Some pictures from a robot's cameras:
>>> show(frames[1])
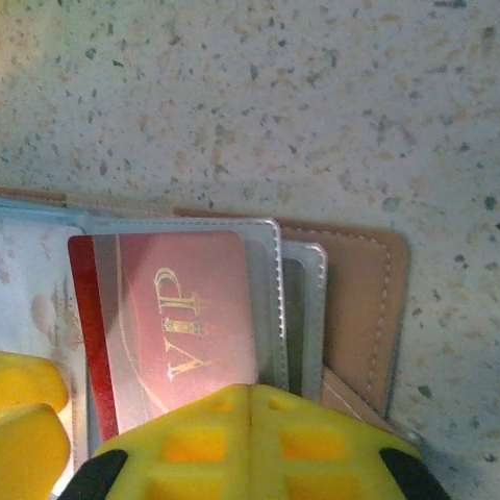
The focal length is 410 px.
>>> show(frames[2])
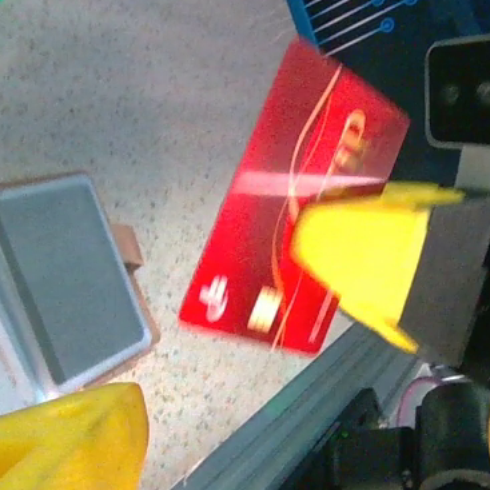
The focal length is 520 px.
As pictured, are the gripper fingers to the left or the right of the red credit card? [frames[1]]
right
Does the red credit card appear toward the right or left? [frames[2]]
right
